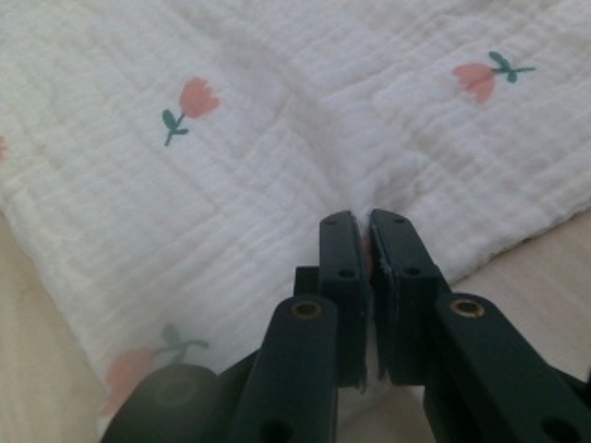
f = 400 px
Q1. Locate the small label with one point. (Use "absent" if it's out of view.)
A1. absent

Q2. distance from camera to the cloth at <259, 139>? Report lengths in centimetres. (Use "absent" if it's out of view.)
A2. About 12.3 cm

